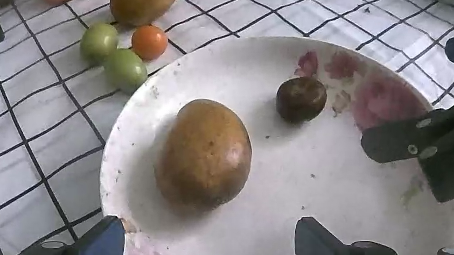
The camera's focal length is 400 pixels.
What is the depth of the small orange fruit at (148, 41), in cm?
31.4
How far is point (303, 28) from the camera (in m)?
0.331
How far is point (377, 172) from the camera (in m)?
0.228
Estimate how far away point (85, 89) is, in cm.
29.3
